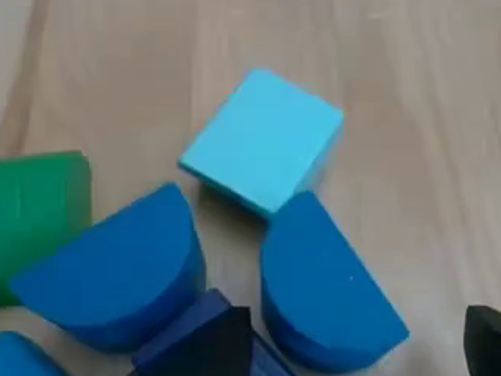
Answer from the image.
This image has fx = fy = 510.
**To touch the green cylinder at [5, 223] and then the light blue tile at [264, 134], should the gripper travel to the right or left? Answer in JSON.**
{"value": "right"}

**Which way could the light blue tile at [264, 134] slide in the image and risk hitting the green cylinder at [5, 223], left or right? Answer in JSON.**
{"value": "left"}

